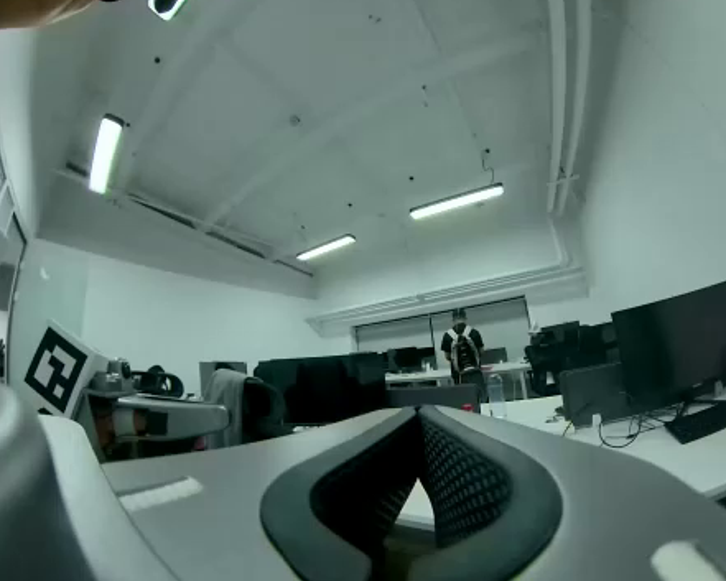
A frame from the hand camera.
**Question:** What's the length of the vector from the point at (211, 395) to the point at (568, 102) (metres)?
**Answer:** 3.287 m

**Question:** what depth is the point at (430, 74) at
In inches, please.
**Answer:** 65.1 in

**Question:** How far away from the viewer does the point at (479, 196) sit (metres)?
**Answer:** 2.534 m

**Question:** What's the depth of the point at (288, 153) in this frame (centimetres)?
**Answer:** 261.4 cm

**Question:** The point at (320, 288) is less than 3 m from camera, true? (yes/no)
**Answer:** no

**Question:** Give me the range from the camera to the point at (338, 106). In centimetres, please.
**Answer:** 216.6 cm

